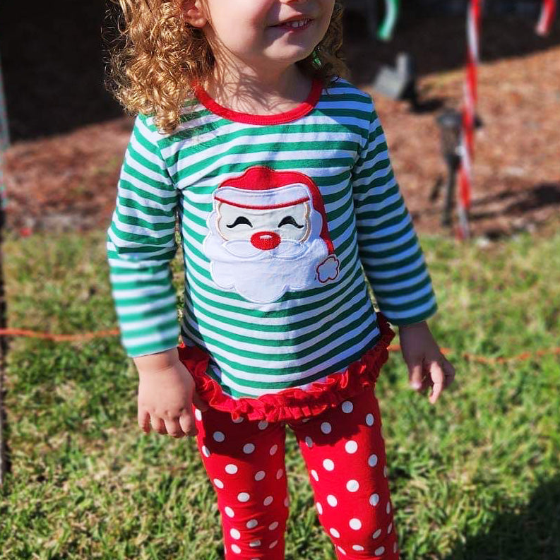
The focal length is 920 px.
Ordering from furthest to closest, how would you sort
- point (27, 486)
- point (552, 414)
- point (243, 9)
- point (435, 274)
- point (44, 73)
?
1. point (44, 73)
2. point (435, 274)
3. point (552, 414)
4. point (27, 486)
5. point (243, 9)

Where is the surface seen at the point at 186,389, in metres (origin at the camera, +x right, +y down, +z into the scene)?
(-0.19, 0.22, 1.84)

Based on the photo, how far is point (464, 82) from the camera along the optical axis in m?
6.80

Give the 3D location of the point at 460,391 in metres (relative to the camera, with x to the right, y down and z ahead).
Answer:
(0.65, 0.40, 3.35)

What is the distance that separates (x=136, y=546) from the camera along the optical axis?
2.57 metres

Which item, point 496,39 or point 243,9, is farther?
point 496,39

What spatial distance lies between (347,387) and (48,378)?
5.28ft

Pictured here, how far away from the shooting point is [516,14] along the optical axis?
842cm

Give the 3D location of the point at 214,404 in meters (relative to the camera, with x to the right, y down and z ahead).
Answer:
(-0.13, 0.25, 1.89)

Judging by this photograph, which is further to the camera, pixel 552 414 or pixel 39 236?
pixel 39 236

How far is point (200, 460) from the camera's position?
9.45 ft

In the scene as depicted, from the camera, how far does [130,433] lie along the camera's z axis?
2986 mm

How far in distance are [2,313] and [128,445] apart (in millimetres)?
1017

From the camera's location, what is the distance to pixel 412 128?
605 centimetres

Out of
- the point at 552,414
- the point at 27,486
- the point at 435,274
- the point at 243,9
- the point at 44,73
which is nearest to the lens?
the point at 243,9

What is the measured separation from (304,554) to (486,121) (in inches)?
170

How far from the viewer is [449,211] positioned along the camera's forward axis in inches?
181

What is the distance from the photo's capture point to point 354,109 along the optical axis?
1.80m

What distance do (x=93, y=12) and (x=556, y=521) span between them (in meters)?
6.82

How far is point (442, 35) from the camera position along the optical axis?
788 centimetres

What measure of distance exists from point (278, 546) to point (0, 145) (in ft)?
13.1

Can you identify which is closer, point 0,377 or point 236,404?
point 236,404

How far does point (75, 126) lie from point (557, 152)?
309cm
